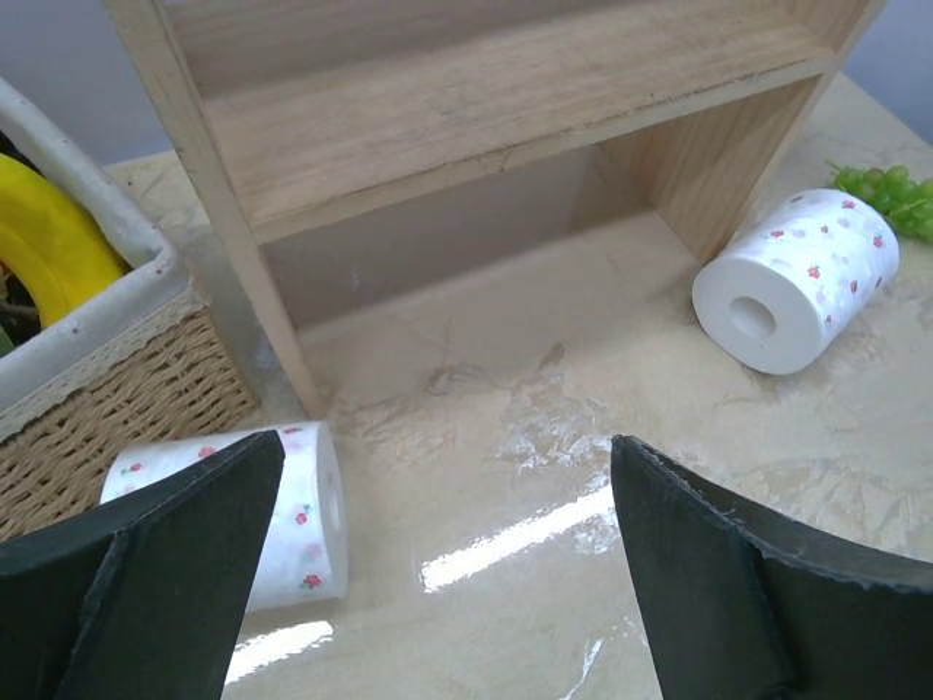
Q1. Scanning the picture left to right like English text, which would you reach first, the cream-wrapped roll at (302, 562) or the small white roll at (789, 285)?
A1. the cream-wrapped roll

Q2. If objects were handed over in order from the top of the image to the bottom, which of the small white roll at (789, 285) or the cream-wrapped roll at (302, 562) would be handed over first?
A2. the small white roll

